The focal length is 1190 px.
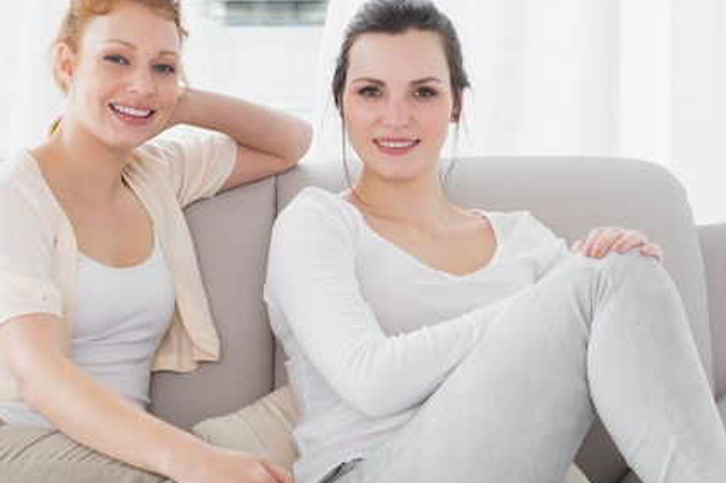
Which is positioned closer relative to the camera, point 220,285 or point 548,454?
point 548,454

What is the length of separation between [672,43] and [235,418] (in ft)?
5.06

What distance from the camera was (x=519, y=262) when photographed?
191 centimetres

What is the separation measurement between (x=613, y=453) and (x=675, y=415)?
0.52 meters

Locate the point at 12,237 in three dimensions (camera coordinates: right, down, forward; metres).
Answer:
(-0.49, -0.01, 1.65)

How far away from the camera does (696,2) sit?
2.82 metres

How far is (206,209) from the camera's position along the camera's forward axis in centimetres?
203

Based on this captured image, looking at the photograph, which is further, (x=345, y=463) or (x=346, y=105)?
(x=346, y=105)

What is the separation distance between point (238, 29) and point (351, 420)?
64.7 inches

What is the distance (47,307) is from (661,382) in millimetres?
818

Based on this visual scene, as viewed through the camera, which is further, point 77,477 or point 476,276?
point 476,276

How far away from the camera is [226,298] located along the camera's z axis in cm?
198

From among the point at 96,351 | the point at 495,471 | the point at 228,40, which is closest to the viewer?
the point at 495,471

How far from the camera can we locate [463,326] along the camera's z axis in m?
1.62

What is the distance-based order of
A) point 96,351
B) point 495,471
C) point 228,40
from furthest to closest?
point 228,40, point 96,351, point 495,471

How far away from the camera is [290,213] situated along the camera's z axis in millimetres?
1833

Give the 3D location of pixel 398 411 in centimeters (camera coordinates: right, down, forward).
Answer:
(5, 24, 165)

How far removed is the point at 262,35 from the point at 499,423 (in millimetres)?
1916

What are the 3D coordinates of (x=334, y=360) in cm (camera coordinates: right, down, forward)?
(-4, 16, 164)

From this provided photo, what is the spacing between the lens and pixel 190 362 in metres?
1.93

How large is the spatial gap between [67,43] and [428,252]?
0.66 meters

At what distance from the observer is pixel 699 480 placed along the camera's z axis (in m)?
1.42

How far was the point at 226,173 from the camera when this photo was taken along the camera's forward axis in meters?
2.04
